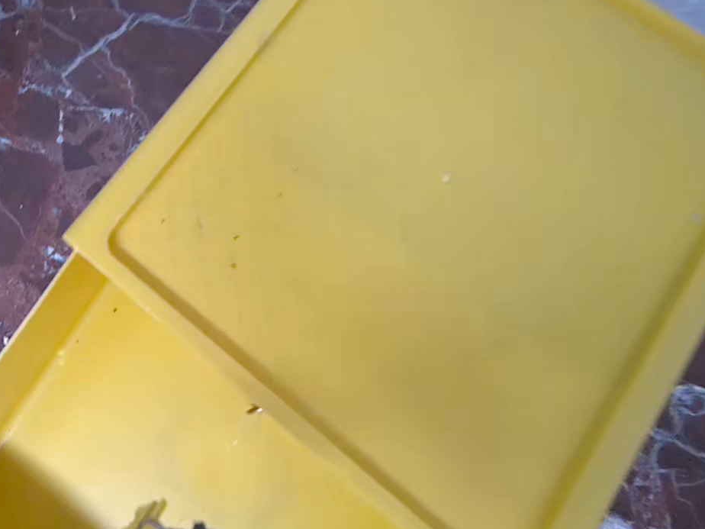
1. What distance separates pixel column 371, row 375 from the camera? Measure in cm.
18.1 centimeters.
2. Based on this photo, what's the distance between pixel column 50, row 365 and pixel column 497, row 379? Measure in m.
0.179 meters.
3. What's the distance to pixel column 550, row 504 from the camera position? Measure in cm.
18.9 centimeters.
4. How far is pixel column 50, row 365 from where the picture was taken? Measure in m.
0.206 meters.
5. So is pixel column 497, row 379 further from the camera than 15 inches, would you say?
Nope.
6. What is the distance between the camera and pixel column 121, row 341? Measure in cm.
21.8 centimeters.
